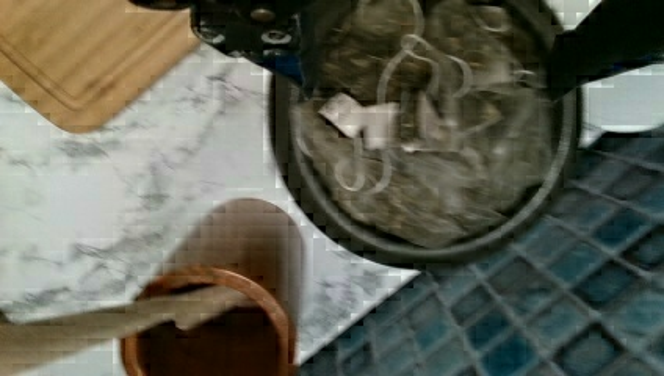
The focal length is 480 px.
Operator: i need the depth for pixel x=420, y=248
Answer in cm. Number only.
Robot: 24.1
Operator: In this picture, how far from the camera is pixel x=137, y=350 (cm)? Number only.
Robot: 24.5
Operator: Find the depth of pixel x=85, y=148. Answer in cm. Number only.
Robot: 36.7
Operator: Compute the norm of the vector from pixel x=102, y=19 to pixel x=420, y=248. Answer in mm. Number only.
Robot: 265
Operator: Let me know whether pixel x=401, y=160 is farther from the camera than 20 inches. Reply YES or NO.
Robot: NO
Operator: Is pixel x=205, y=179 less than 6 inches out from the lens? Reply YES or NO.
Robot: NO
